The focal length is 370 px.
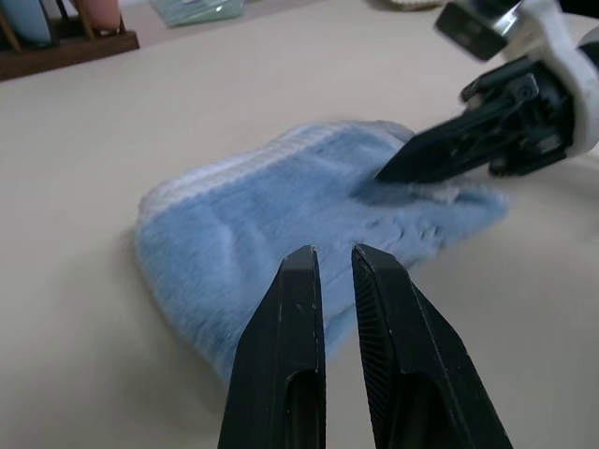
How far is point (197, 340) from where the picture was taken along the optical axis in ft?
0.50

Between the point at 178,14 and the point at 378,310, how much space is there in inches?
22.98

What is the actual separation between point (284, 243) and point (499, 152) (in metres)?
0.14

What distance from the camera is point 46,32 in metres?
0.39

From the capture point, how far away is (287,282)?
0.08m

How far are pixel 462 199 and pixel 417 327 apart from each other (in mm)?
171

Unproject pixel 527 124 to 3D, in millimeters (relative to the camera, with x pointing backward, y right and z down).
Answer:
(-201, 125, -56)

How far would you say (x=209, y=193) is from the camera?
0.677 feet

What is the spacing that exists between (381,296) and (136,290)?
148 millimetres

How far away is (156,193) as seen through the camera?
0.21 m

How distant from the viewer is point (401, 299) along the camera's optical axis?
70mm

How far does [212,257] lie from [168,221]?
0.04m

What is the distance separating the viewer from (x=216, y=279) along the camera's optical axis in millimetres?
167

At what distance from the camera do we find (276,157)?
0.757 feet

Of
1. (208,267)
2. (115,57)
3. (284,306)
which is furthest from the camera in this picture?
(115,57)

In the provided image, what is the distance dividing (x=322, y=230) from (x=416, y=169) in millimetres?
73

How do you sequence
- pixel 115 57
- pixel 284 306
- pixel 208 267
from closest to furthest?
pixel 284 306, pixel 208 267, pixel 115 57

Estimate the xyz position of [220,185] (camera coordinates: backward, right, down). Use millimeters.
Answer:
(-211, -46, -23)

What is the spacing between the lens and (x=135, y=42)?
45.0 centimetres

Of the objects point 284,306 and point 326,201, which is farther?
point 326,201

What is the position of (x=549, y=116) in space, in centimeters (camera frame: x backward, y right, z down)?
(-20.0, 13.7, -6.1)

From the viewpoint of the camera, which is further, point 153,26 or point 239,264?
point 153,26

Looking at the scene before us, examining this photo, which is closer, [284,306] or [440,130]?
[284,306]
